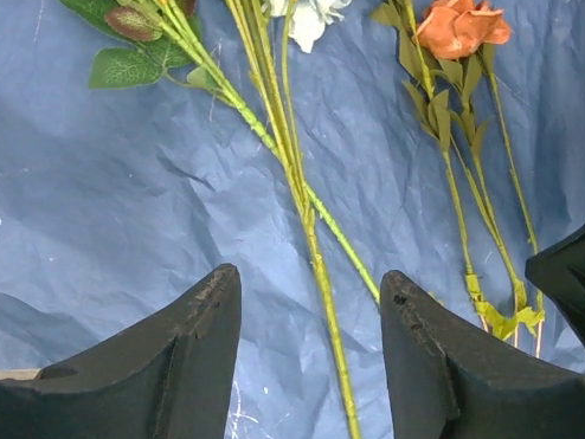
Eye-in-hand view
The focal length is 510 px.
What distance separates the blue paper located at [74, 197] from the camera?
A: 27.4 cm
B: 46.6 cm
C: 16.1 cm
A: 27.4 cm
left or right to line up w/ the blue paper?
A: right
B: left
B: left
